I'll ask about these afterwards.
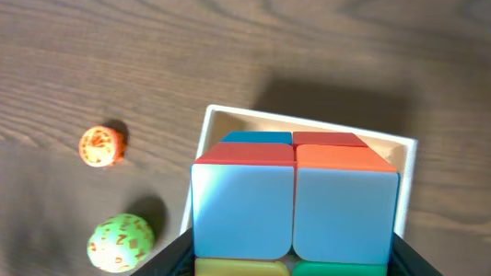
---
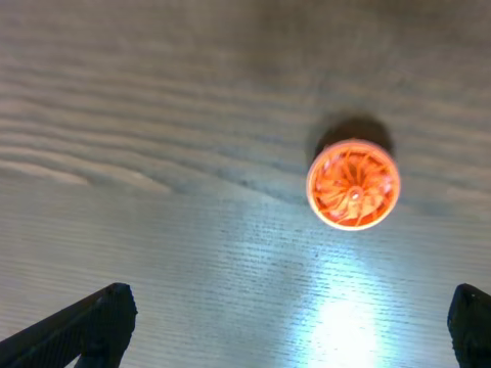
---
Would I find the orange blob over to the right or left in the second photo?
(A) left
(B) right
B
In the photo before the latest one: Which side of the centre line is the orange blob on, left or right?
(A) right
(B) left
B
